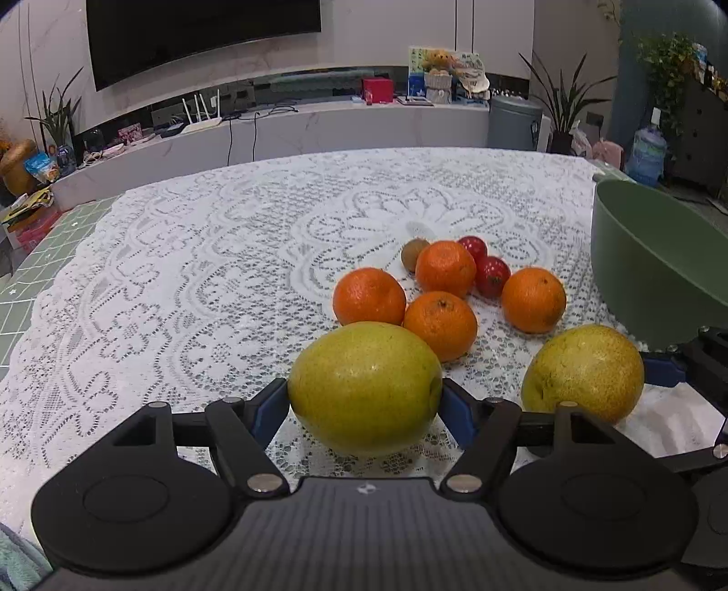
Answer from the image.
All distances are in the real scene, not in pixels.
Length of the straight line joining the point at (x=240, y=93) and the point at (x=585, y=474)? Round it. Close to 186 cm.
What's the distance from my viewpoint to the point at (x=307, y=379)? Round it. 12 cm or so.
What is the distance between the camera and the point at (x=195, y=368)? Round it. Looks like 20 cm.
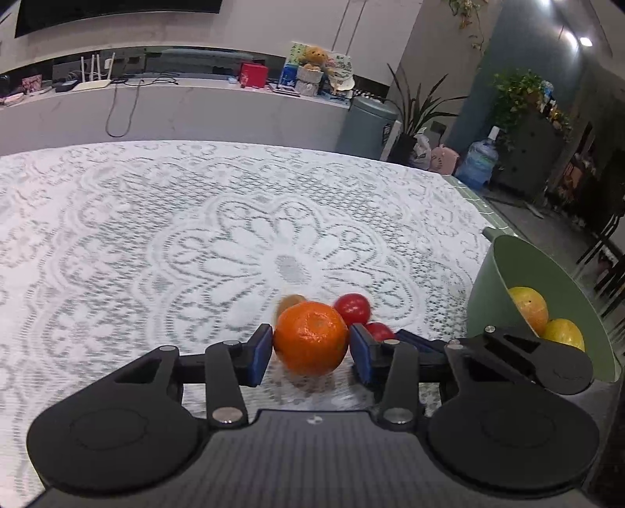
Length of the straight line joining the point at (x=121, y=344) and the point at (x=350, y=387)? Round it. Close to 16 cm.
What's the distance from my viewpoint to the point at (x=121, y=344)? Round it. 15 cm or so.
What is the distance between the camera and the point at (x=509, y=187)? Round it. Looks like 259 cm.
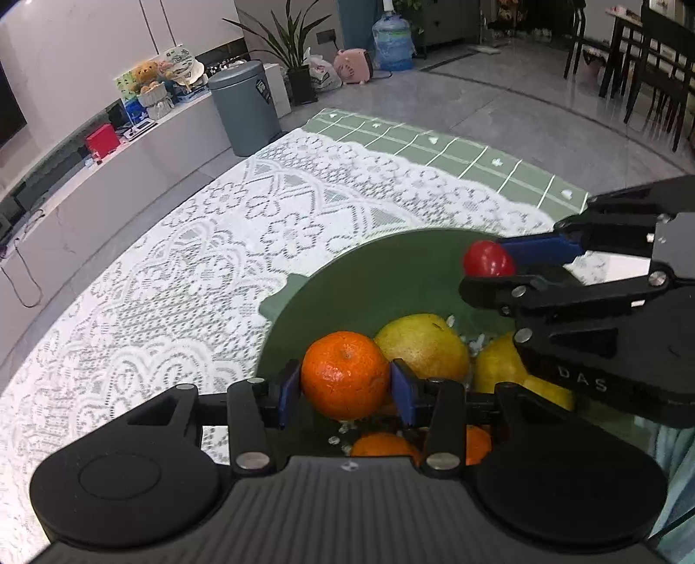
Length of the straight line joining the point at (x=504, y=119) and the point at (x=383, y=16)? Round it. Close to 122 cm.
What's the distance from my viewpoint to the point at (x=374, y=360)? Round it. 14 cm or so.
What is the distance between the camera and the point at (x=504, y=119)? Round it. Looks like 128 cm.
